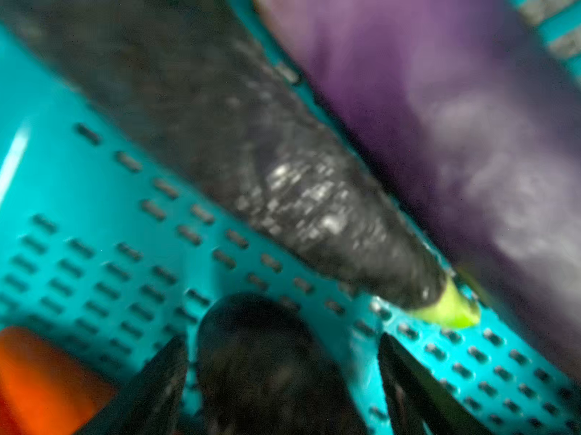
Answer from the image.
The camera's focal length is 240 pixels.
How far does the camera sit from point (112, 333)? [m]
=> 0.10 metres
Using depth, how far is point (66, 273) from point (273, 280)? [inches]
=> 3 inches
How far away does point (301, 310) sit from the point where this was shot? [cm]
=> 10 centimetres
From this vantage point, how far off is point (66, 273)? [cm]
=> 9 centimetres
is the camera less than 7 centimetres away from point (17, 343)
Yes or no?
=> no
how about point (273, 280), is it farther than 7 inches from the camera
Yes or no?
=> no
